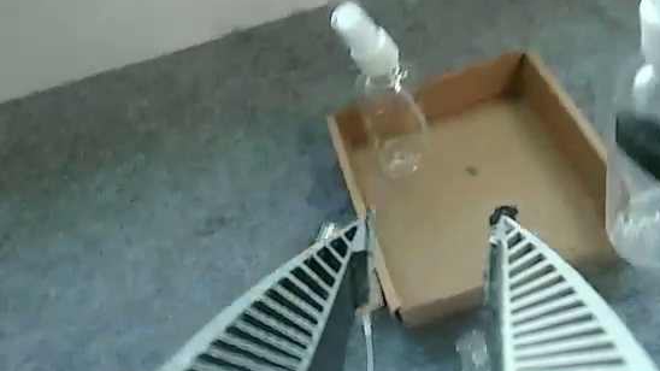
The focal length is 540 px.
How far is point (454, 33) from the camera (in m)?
0.461
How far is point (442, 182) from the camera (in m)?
0.377
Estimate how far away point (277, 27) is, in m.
0.501
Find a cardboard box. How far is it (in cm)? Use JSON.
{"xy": [510, 139], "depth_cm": 38.8}
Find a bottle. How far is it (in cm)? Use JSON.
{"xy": [394, 121], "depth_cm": 34.2}
